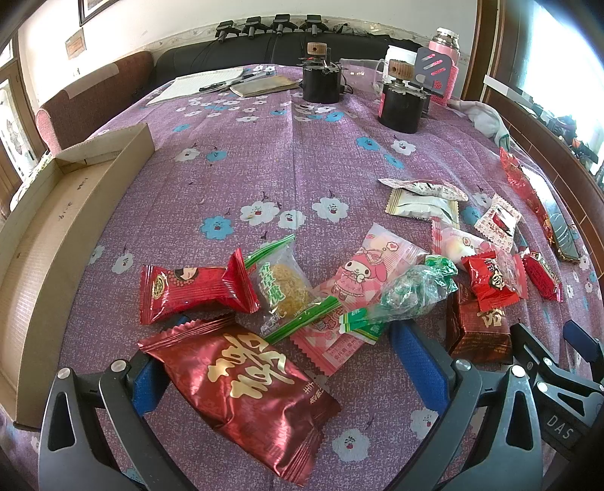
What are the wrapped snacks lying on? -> A purple flowered tablecloth
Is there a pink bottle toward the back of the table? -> Yes, there is one.
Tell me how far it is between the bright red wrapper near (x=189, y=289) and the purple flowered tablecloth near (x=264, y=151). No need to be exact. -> 0.15 meters
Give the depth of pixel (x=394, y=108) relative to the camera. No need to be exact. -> 0.23 meters
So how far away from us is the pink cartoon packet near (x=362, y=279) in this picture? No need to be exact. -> 0.11 meters
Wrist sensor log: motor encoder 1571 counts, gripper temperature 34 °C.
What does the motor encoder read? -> 1571 counts
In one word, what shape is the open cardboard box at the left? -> Rectangular
